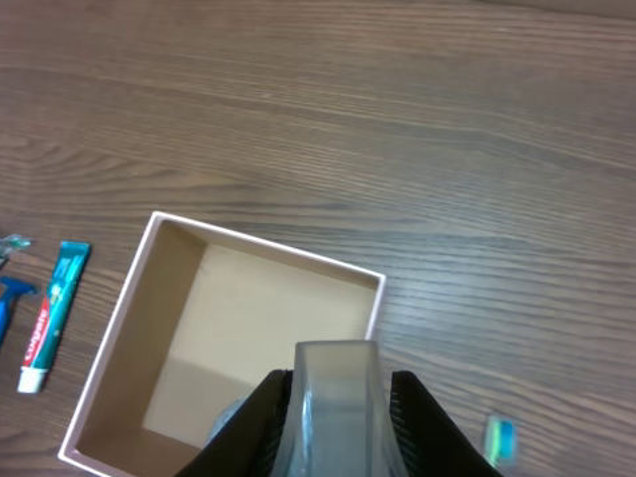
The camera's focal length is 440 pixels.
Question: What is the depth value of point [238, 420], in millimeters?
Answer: Relative to the camera, point [238, 420] sits at a depth of 70 millimeters.

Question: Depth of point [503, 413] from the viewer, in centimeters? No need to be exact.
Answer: The estimated depth of point [503, 413] from the camera is 36 centimeters.

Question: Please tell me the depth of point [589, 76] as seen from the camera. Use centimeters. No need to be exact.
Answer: Point [589, 76] has a depth from the camera of 42 centimeters.

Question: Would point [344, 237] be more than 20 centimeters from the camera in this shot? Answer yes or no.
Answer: Yes

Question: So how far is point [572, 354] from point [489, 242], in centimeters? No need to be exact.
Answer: A straight line from point [572, 354] to point [489, 242] would be 12 centimeters long.

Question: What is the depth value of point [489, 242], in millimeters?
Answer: The range from the camera to point [489, 242] is 396 millimeters.

